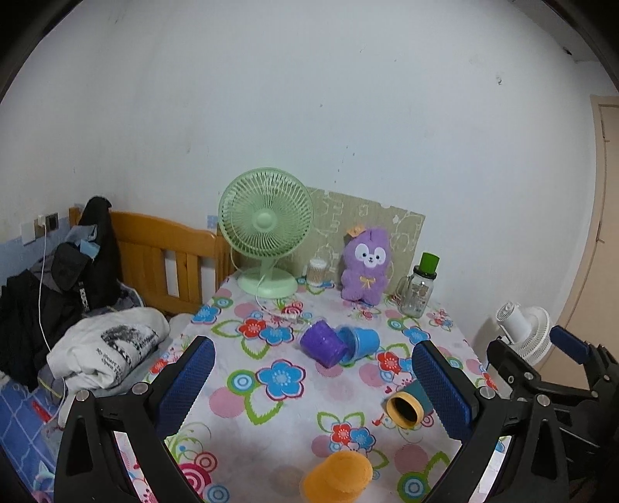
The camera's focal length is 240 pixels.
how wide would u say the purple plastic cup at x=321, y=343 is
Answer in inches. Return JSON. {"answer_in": 3.3}
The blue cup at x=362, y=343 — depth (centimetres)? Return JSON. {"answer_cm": 41.9}
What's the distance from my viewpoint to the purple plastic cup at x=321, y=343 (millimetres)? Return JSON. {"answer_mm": 410}
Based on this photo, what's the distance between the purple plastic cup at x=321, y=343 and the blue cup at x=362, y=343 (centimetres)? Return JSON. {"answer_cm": 7.7}
